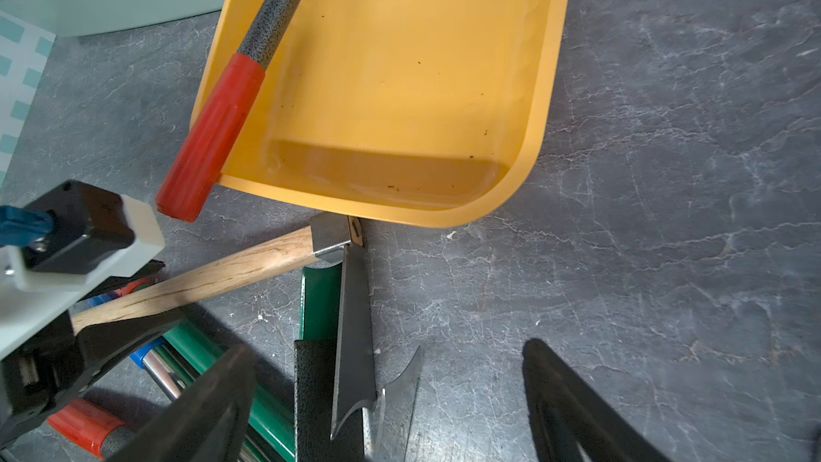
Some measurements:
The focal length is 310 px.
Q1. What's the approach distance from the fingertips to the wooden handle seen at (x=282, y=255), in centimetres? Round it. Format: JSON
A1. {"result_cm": 13}

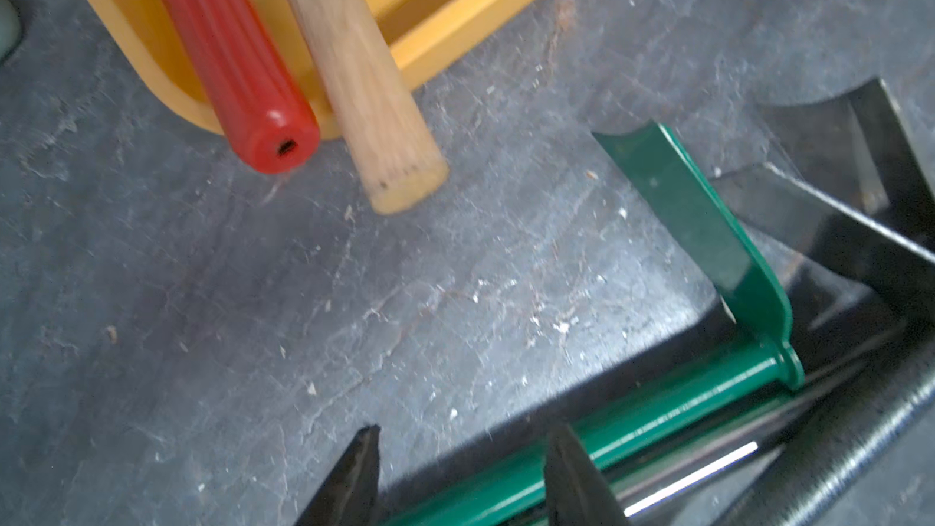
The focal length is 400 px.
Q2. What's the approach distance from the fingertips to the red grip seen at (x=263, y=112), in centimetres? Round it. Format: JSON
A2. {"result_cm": 6}

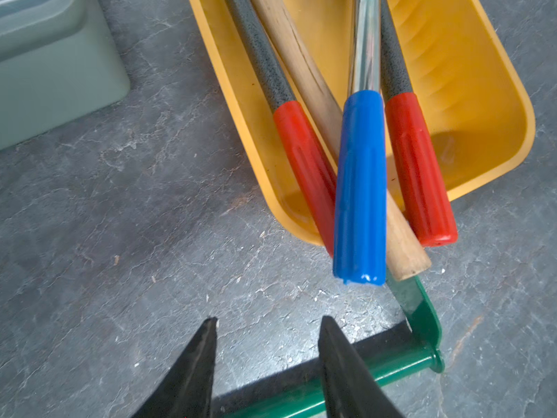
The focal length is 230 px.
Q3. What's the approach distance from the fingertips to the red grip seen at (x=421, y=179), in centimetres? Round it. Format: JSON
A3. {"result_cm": 9}

